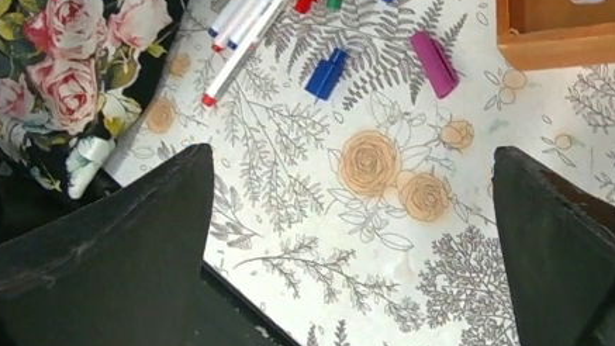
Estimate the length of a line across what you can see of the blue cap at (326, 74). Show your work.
Physical span ≈ 3.4 cm
Endpoints: (314, 96), (342, 49)
Apparent span = √((342 − 314)² + (96 − 49)²) = 55 px
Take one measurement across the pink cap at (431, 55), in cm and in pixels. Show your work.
Physical span ≈ 4.2 cm
Endpoints: (418, 30), (450, 92)
Apparent span = √((450 − 418)² + (92 − 30)²) = 70 px
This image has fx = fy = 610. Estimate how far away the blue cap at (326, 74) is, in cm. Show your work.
Distance = focal length × physical span ÷ apparent span = 610 × 3.4 ÷ 55 = 37.7 cm
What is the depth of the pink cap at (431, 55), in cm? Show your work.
Distance = focal length × physical span ÷ apparent span = 610 × 4.2 ÷ 70 = 36.6 cm
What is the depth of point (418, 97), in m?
0.361
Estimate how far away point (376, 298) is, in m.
0.346
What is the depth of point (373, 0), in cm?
38.8
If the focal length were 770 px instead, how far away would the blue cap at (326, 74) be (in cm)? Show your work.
Distance = focal length × physical span ÷ apparent span = 770 × 3.4 ÷ 55 = 47.6 cm
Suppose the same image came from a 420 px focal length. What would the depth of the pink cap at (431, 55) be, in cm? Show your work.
Distance = focal length × physical span ÷ apparent span = 420 × 4.2 ÷ 70 = 25.2 cm
